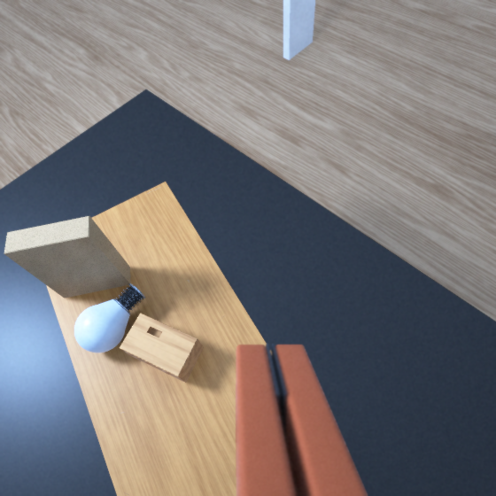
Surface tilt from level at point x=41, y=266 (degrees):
90
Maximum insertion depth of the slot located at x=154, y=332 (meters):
0.007
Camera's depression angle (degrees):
60
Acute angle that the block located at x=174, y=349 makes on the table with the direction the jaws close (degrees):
25
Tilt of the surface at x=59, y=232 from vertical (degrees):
90
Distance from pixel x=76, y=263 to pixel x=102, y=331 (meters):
0.079
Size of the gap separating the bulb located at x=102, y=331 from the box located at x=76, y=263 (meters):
0.016
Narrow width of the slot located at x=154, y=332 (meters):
0.007
